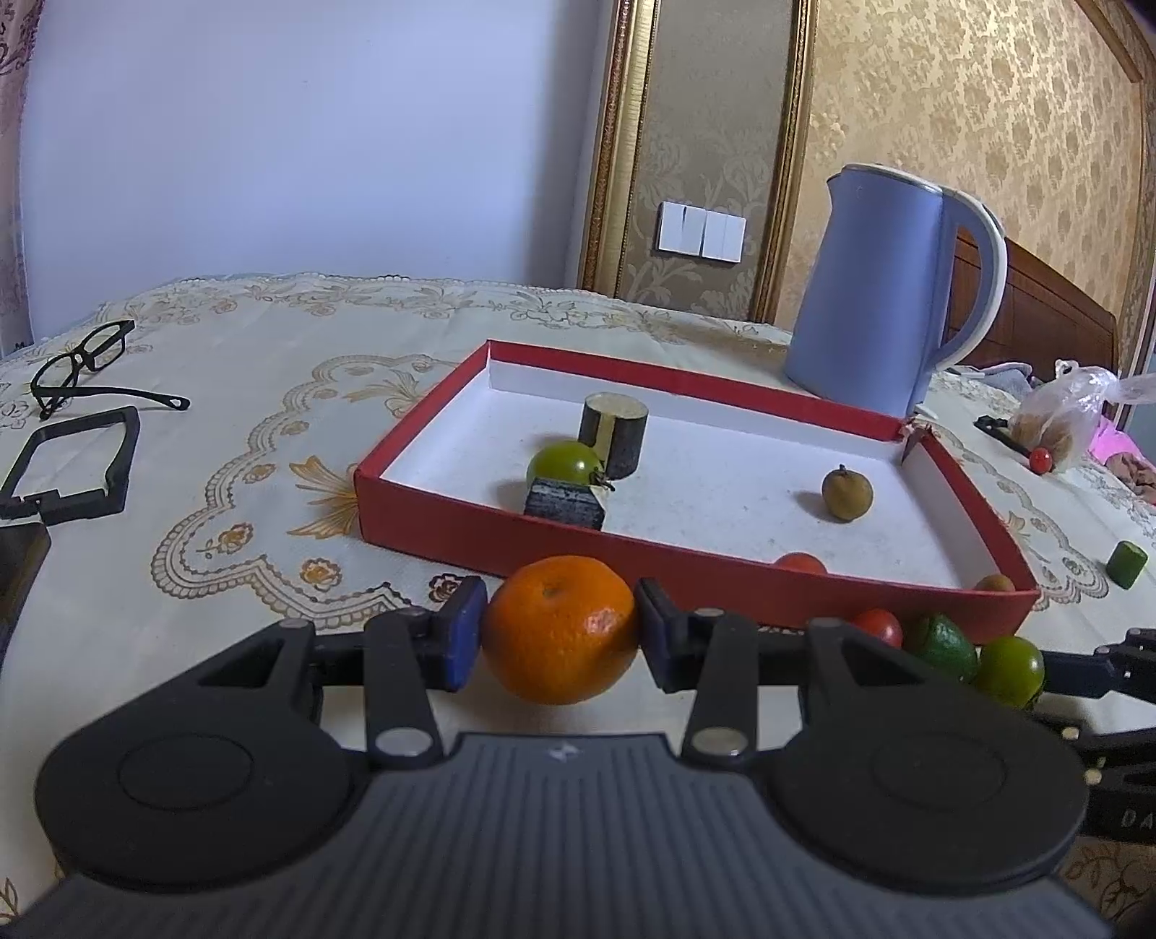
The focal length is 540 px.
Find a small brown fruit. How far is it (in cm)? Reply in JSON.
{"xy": [849, 493], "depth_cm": 26.0}
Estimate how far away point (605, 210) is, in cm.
83.3
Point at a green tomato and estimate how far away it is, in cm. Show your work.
Pixel: (568, 461)
Opposite edges: (529, 463), (601, 462)
Size in pixels = √((601 − 529)² + (463 − 462)²) = 72 px
Actual size ≈ 3.1 cm
Distance from the camera = focal length × actual size / size in pixels = 540 × 3.1 / 72 = 23.2 cm
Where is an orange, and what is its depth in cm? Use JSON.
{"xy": [560, 627], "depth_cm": 12.4}
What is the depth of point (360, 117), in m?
0.754
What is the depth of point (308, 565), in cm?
19.3
